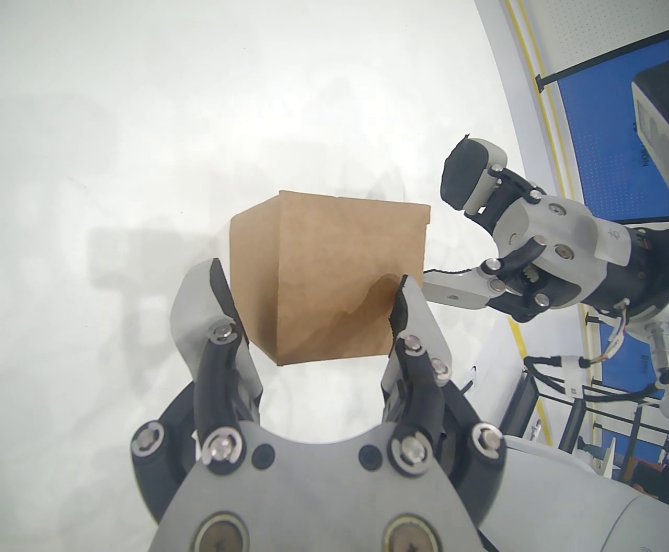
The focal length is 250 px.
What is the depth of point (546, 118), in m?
2.061
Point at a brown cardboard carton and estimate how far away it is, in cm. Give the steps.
Location: (316, 267)
Edge pixels: (316, 360), (332, 196)
Apparent span = √((332 - 316)² + (360 - 196)²) = 165 px
True span ≈ 7.7 cm
Depth = focal length × true span / apparent span = 250 × 7.7 / 165 = 11.7 cm
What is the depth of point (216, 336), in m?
0.087
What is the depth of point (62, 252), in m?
0.126
